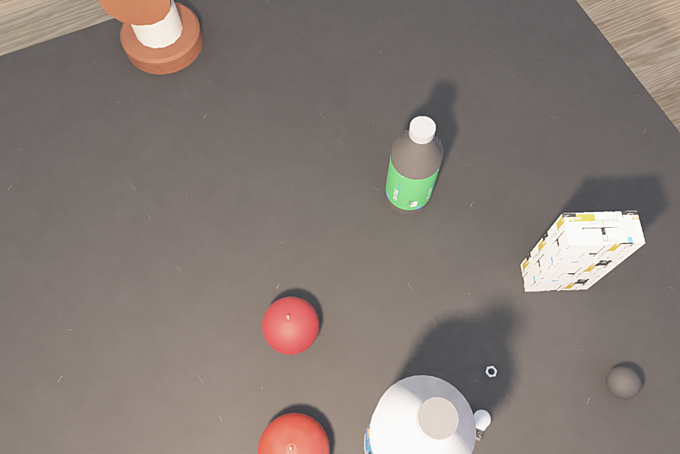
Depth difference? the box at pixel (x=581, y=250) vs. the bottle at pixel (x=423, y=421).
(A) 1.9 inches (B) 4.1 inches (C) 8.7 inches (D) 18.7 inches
C
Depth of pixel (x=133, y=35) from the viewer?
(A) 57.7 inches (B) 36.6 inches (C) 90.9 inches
B
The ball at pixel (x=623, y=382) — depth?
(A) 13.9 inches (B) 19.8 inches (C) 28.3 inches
C
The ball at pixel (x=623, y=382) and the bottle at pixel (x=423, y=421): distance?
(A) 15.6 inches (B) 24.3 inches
A
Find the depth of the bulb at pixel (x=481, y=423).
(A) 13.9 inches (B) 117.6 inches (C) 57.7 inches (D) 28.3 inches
D
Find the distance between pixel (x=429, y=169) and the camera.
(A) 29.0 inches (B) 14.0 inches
A
